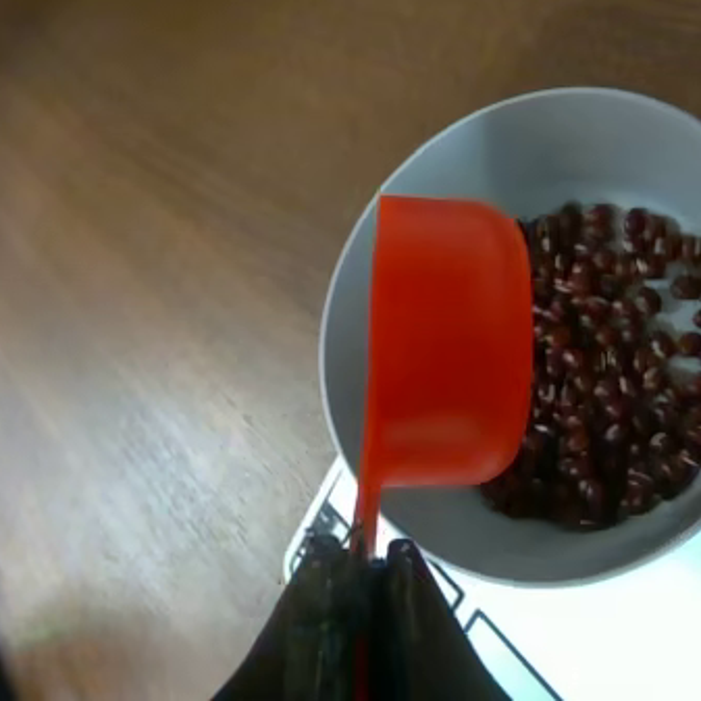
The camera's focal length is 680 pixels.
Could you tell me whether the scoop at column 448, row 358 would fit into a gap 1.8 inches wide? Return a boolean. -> true
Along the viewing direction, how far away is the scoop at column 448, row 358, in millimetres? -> I'd estimate 125 millimetres.
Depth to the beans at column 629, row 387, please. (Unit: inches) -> The camera is 7.1 inches from the beans at column 629, row 387.
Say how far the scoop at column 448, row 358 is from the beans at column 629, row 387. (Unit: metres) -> Around 0.079 metres.
